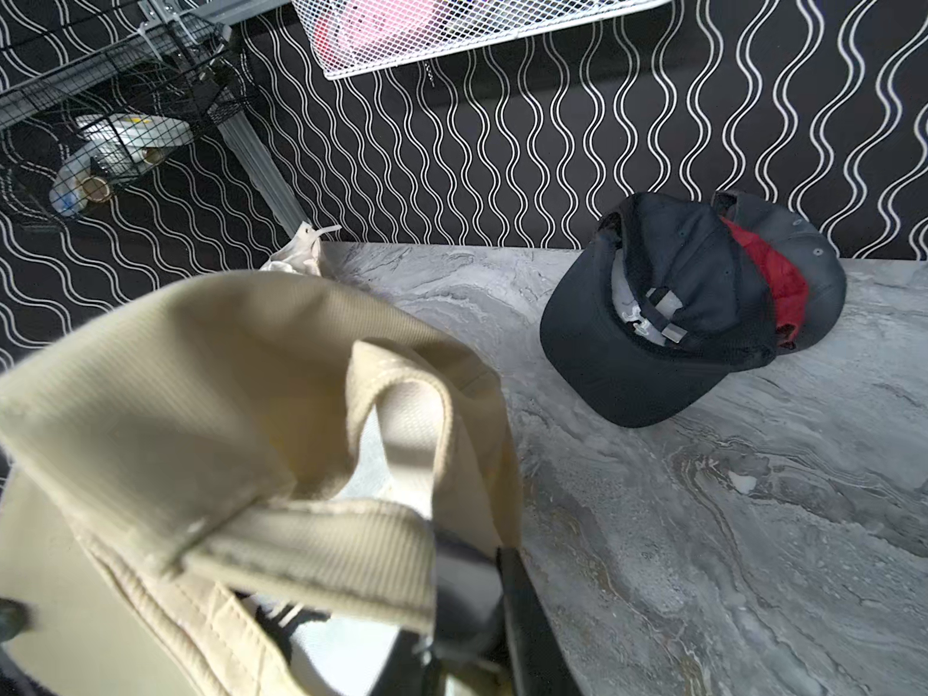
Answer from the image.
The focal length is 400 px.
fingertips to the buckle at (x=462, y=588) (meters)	0.021
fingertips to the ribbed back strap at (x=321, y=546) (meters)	0.037
